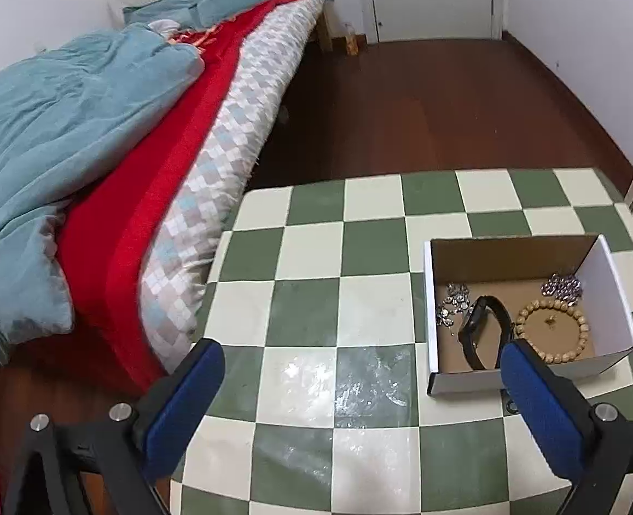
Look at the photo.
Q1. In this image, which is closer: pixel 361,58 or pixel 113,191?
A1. Pixel 113,191.

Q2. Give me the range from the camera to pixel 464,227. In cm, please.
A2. 36.8 centimetres.

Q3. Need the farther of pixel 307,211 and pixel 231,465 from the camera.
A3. Pixel 307,211.

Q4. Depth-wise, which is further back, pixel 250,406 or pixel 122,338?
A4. Pixel 122,338.

